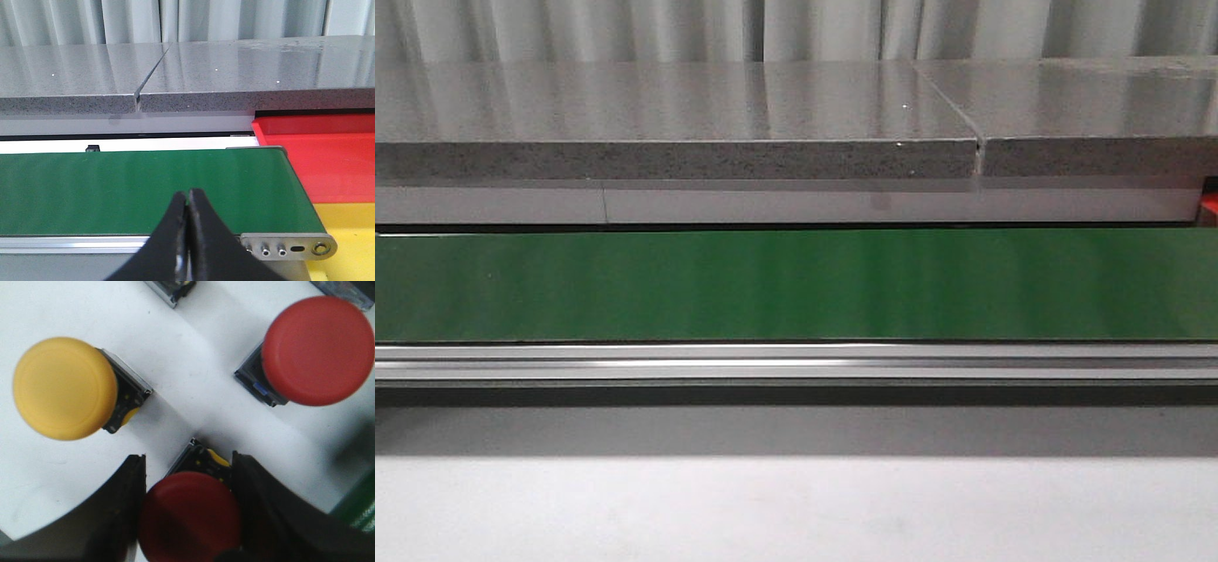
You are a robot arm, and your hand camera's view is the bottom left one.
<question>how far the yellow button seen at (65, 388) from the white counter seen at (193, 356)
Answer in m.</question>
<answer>Close to 0.089 m.</answer>
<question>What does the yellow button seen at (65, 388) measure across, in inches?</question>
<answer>Around 1.5 in, I'd say.</answer>
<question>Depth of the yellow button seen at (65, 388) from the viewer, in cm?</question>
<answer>10.4 cm.</answer>
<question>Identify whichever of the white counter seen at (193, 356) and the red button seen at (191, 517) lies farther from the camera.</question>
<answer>The more distant is the white counter.</answer>
